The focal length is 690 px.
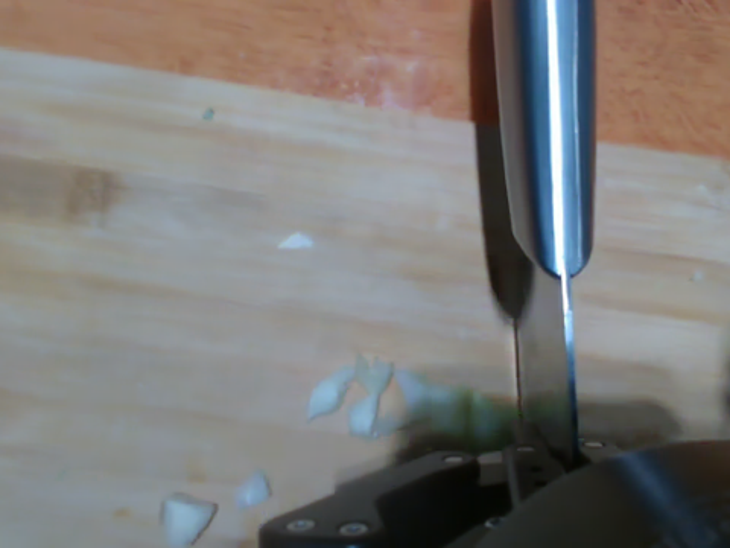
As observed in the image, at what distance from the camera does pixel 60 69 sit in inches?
9.66

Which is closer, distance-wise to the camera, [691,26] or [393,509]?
[393,509]

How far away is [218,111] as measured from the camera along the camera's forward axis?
0.796 feet

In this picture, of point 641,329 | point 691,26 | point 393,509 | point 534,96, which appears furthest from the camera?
point 691,26

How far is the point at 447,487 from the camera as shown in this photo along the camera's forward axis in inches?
5.09

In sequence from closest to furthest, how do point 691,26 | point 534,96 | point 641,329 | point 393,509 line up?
point 393,509 < point 534,96 < point 641,329 < point 691,26

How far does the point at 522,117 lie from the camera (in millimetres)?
163

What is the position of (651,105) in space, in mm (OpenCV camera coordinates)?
(109, -64, 255)

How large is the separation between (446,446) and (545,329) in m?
0.075

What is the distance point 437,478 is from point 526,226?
0.225 feet

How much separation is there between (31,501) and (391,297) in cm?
13.7

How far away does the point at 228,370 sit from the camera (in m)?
0.238

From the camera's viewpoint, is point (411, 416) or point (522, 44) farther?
point (411, 416)

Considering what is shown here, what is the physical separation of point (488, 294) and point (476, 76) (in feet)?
0.275

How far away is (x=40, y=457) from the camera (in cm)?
23.9

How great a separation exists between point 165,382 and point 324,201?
8.2 cm

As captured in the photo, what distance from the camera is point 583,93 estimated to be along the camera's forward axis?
0.159 metres

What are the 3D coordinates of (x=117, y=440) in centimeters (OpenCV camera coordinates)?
(-8.2, 5.6, 23.8)

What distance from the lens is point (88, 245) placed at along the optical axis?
24.2 centimetres

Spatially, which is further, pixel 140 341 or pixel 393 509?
pixel 140 341

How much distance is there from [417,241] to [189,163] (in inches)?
3.26

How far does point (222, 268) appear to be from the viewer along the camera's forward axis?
0.240 m

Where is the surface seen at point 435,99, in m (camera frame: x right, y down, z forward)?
(0.027, -0.065, 0.257)
